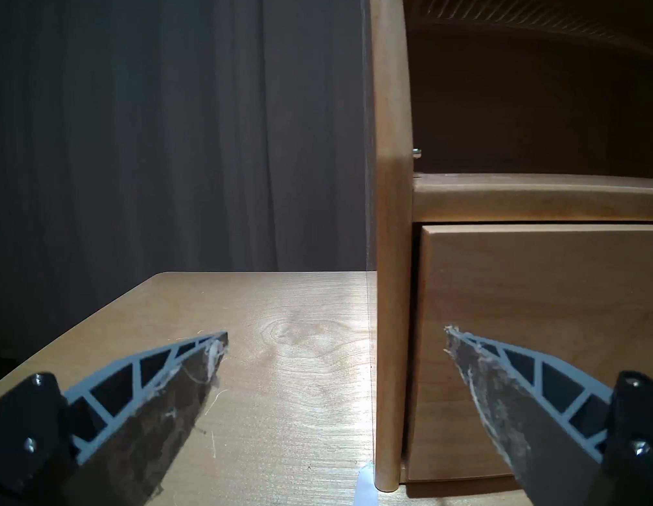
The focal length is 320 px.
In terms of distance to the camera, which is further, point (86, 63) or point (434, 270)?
point (86, 63)

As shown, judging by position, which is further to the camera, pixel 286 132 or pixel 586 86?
pixel 286 132

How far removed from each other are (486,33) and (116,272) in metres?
1.304

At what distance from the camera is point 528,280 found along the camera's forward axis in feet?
0.377

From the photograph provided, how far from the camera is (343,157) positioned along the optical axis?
956 mm

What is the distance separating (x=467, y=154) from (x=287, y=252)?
725mm

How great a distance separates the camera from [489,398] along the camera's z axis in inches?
3.12

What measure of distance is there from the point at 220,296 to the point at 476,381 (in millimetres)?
404

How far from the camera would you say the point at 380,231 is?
124 millimetres

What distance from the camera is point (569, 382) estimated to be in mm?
63

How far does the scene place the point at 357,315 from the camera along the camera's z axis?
0.368 meters

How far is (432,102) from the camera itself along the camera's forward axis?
410 mm

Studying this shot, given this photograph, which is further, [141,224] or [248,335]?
[141,224]

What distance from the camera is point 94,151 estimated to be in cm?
100.4

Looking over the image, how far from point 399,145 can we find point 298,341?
0.255m

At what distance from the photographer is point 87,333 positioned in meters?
0.351

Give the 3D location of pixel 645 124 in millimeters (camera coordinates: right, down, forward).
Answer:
(429, -174, 322)

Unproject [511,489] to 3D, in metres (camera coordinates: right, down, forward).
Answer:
(0.105, 0.138, 0.153)

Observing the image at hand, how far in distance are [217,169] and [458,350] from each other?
3.351 feet

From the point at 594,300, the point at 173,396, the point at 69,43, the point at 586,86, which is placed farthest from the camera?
the point at 69,43

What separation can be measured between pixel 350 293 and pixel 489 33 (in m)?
0.351

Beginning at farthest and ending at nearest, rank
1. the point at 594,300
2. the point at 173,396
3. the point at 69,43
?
1. the point at 69,43
2. the point at 594,300
3. the point at 173,396

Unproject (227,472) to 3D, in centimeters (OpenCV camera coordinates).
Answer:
(-6.3, 13.8, 18.4)
